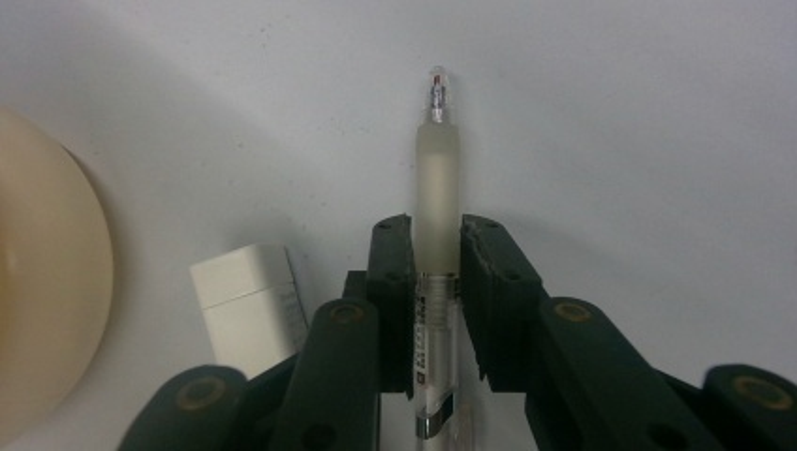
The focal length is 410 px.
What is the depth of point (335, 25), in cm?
11.2
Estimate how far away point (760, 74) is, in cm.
10.2
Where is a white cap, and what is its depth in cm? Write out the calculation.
Pixel: (252, 311)
Endpoints: (205, 324), (299, 297)
Apparent span = √((299 − 205)² + (324 − 297)²) = 98 px
Actual span ≈ 2.4 cm
Distance from the camera = focal length × actual span ÷ apparent span = 410 × 2.4 ÷ 98 = 10.0 cm
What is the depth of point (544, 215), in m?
0.108
